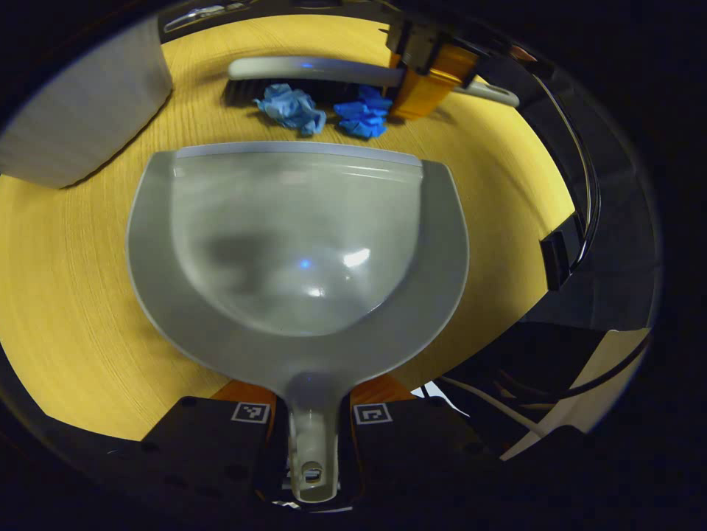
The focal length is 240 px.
Between the dustpan located at (297, 243) and the point at (331, 388), the one that comes first in depth is the point at (331, 388).
Between the point at (250, 243) and the point at (434, 411), the one that comes first in depth is the point at (434, 411).
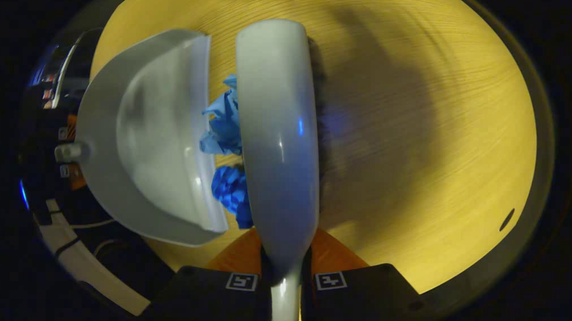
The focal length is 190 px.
Between the point at (212, 156) and the point at (273, 138), the one that comes first in depth is the point at (273, 138).
Between the broom located at (278, 133) and the point at (389, 171), the one that comes first in depth is the broom located at (278, 133).
